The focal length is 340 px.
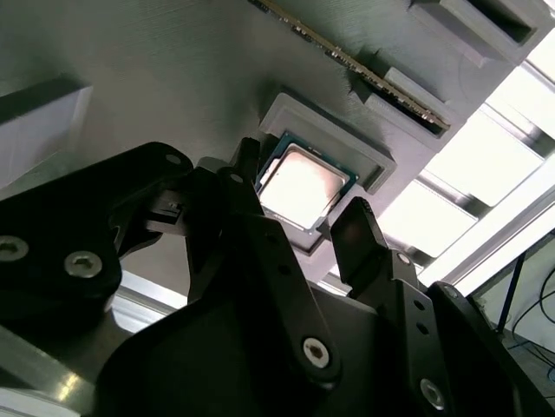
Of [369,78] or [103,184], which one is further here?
[369,78]

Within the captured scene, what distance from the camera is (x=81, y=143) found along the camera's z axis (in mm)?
155

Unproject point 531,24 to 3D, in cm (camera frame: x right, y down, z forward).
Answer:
(7.8, -5.6, 10.5)

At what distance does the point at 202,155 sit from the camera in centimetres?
15.6

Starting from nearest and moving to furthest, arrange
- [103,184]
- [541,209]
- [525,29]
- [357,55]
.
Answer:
[103,184] < [525,29] < [357,55] < [541,209]

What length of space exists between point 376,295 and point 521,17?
0.096 meters

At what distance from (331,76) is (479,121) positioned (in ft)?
0.232

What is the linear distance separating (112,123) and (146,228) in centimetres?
6.8

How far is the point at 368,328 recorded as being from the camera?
0.279 ft

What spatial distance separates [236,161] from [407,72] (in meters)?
0.075

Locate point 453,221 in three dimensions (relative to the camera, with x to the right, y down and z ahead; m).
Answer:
(0.092, 0.008, 0.178)

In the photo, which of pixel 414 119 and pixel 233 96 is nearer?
pixel 414 119

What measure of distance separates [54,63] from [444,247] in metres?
0.205

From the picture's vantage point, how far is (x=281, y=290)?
7.3 cm

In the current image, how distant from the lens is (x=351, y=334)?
0.080m

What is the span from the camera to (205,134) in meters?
0.151

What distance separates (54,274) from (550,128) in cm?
19.1

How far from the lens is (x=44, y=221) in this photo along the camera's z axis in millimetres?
70

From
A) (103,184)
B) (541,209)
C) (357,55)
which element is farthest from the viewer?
(541,209)

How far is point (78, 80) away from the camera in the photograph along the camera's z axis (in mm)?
141

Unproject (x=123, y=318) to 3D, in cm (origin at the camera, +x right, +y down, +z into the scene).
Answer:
(-10.3, 7.5, 22.9)

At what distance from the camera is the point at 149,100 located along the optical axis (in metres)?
0.144

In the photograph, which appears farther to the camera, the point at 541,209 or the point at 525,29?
the point at 541,209
